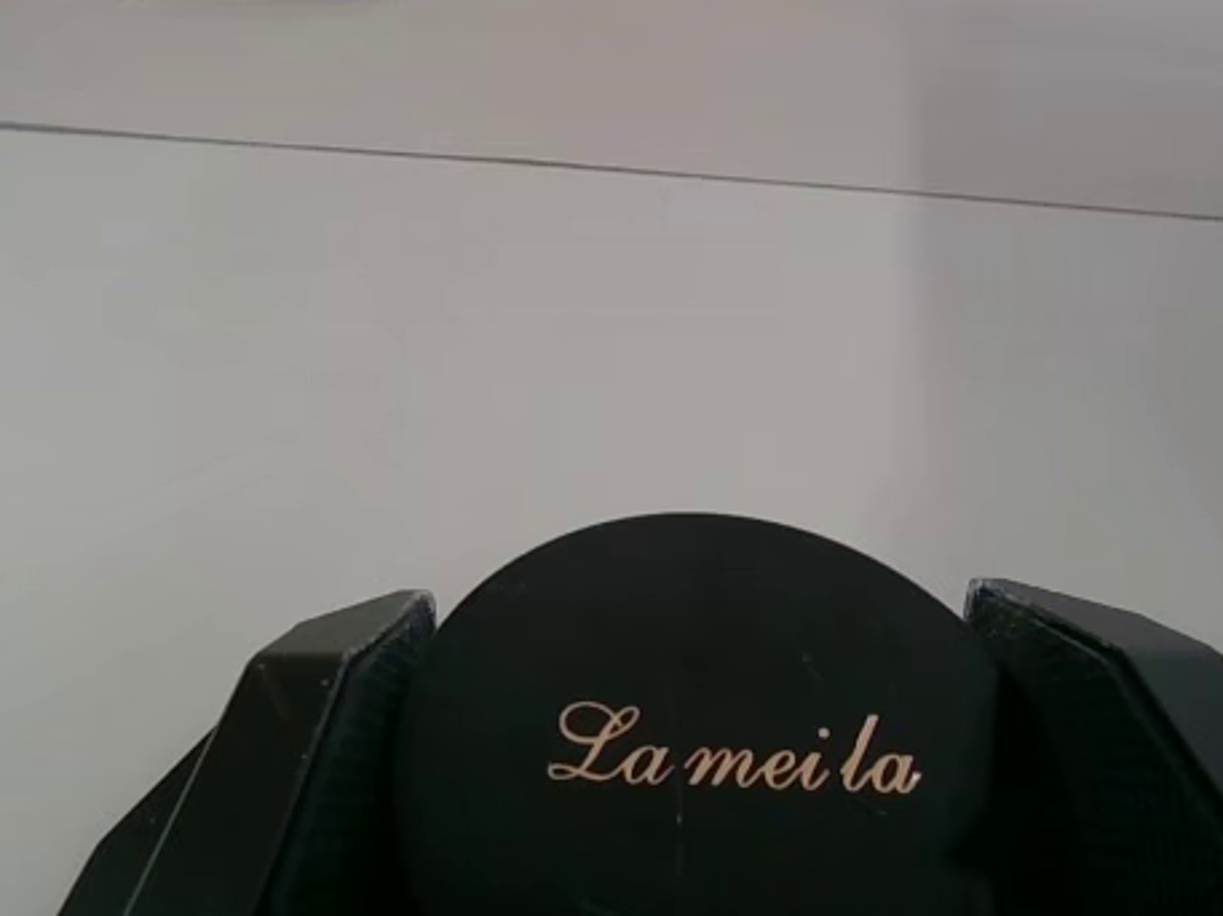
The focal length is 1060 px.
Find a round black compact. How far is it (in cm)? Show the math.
Location: (726, 834)
Endpoints: (403, 842), (1045, 819)
Apparent span = √((1045 − 403)² + (842 − 819)²) = 642 px
Real span ≈ 4.5 cm
Distance = focal length × real span / apparent span = 1060 × 4.5 / 642 = 7.4 cm
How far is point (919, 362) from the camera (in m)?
0.166
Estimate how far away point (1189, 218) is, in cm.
19.9
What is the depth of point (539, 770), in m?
0.074
